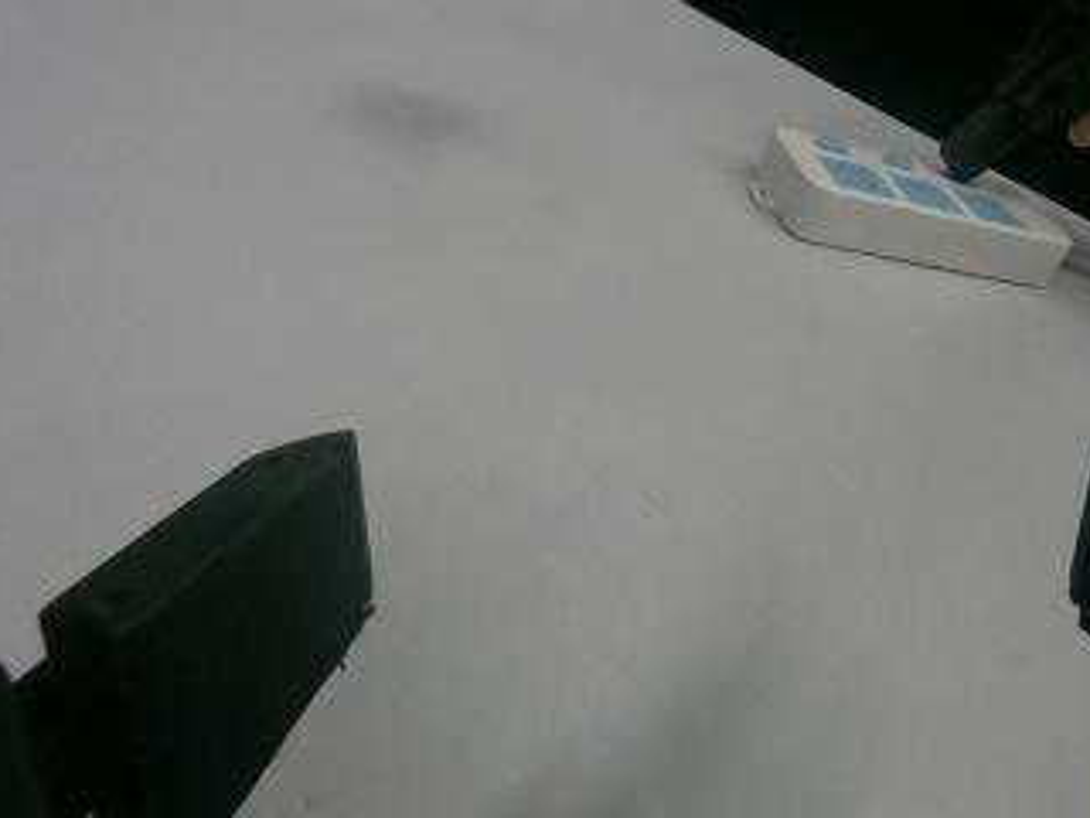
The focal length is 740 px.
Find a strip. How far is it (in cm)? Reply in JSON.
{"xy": [907, 206], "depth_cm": 35.5}
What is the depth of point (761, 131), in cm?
44.9
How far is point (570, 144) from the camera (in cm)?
35.5
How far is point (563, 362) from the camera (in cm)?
23.6
